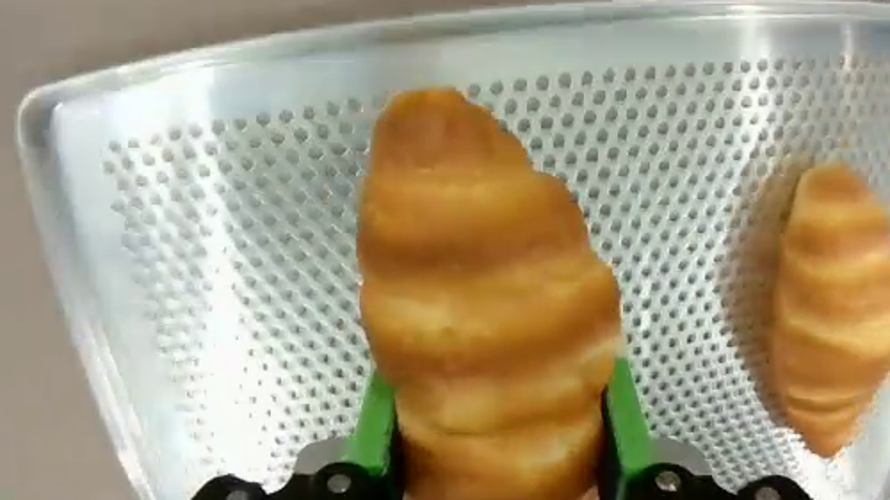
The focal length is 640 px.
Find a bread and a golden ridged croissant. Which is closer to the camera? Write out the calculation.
Bread: pixel (841, 306), depth ≈ 22.8 cm
Golden ridged croissant: pixel (488, 298), depth ≈ 11.2 cm
Comparison: 11.2 < 22.8
Answer: golden ridged croissant
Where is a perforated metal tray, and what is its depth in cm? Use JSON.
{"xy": [196, 173], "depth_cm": 20.7}
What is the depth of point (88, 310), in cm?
21.1
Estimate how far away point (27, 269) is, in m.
0.205
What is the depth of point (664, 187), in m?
0.241
